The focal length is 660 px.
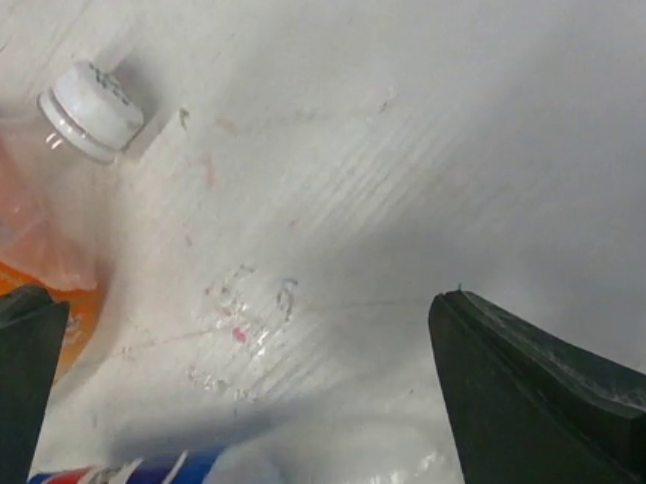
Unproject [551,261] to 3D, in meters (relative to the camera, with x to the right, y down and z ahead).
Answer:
(0.061, 0.005, 0.184)

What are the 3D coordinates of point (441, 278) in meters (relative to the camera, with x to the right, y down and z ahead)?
(0.033, 0.010, 0.193)

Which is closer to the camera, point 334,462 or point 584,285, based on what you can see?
point 584,285

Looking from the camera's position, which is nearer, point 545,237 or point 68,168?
point 545,237

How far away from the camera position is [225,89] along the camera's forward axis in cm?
21.1

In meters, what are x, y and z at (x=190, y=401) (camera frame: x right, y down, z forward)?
(-0.045, 0.054, 0.222)

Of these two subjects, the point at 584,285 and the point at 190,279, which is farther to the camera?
the point at 190,279

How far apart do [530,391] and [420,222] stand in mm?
98

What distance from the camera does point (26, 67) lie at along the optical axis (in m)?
0.236

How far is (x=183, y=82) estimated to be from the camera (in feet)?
0.707

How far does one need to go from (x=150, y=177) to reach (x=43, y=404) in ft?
0.345

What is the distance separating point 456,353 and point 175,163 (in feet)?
0.404

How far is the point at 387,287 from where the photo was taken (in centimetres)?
19.8

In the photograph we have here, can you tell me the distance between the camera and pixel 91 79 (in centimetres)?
19.7

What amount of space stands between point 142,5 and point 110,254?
88 millimetres

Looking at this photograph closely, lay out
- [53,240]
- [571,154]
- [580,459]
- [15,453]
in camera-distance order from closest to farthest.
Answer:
[580,459] → [15,453] → [571,154] → [53,240]

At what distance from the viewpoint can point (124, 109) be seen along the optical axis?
203 mm

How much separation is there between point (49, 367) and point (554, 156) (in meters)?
0.139

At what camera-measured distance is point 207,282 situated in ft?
0.713

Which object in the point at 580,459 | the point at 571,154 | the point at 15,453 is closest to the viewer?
the point at 580,459

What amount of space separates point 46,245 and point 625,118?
17.1 cm

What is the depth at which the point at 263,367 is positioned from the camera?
0.213m

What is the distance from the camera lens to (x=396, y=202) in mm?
196
